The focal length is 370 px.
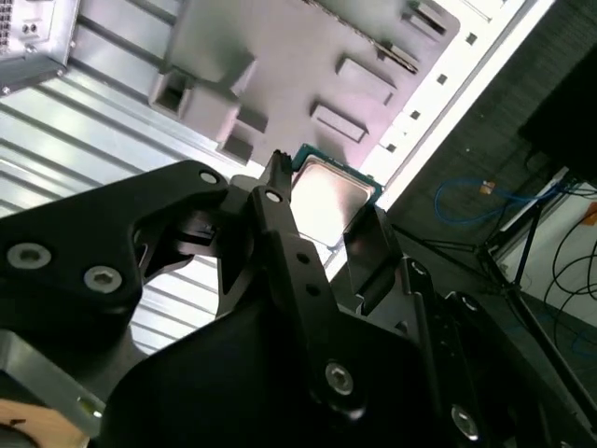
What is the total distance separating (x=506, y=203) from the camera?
1.374 m

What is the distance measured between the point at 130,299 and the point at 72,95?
1.250 feet

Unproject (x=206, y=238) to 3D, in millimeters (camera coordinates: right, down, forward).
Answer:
(-27, 5, 110)

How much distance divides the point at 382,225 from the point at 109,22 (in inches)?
12.88

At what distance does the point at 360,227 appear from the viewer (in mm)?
154

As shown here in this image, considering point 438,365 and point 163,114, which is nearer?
point 438,365

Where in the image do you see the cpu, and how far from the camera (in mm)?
[330,187], 146 mm

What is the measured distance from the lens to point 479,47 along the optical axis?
332mm

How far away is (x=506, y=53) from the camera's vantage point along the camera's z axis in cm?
33.4

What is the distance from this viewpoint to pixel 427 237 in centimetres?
146.4

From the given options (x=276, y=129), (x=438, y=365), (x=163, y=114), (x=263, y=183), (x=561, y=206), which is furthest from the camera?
(x=561, y=206)

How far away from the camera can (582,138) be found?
1.038 m

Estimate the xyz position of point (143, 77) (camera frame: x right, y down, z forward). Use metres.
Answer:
(-0.148, -0.137, 0.352)

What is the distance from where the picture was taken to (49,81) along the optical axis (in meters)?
0.355

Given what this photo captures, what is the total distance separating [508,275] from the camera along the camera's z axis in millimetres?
1368

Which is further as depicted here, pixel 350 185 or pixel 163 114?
pixel 163 114

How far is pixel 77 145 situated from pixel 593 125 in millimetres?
1251

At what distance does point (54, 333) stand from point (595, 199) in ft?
5.050
